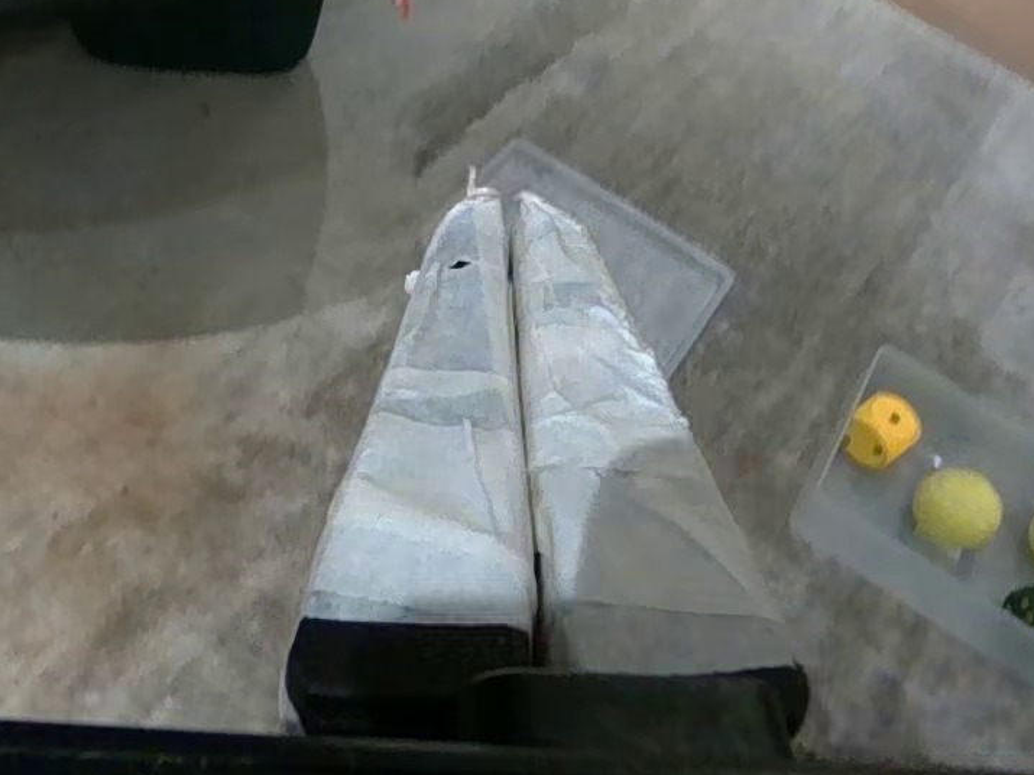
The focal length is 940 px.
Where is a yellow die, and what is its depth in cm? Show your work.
Position in the image: (887, 427)
Edge pixels: (853, 459), (909, 403)
Size in pixels = sqrt((909 - 853)^2 + (459 - 403)^2) = 79 px
Actual size ≈ 7.0 cm
Distance from the camera = focal length * actual size / size in pixels = 940 * 7.0 / 79 = 83.3 cm
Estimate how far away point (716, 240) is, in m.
0.980
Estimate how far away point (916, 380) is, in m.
0.906
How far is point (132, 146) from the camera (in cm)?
95.2
